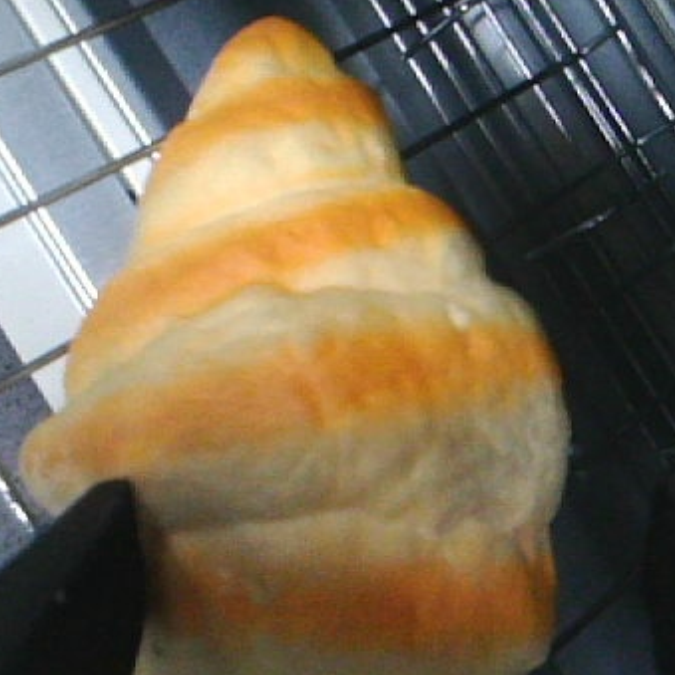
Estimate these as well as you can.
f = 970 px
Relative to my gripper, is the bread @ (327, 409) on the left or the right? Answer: Left
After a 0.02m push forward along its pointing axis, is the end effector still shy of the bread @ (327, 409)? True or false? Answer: False
